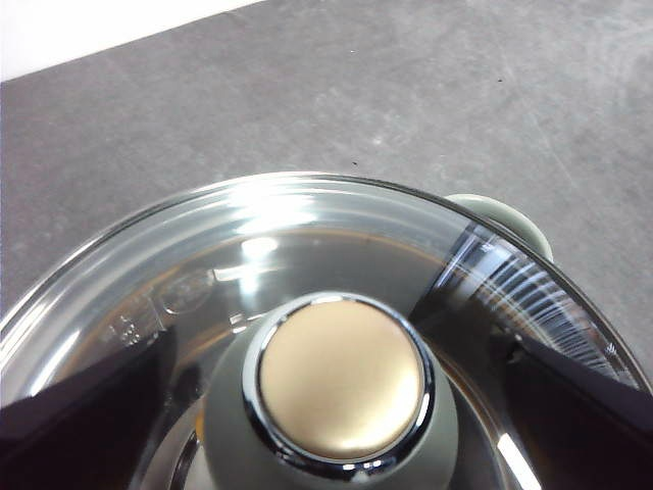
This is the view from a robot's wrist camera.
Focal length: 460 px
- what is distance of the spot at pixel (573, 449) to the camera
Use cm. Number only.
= 9.5
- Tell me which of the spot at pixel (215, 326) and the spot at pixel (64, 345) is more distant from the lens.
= spot at pixel (215, 326)
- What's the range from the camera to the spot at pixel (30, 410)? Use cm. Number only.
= 8.4
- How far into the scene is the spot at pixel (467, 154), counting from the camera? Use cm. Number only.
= 45.2
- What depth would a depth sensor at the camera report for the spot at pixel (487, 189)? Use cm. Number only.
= 42.5
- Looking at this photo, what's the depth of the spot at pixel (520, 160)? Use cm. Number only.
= 45.2
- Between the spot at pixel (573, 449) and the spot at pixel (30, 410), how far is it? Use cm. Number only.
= 10.5
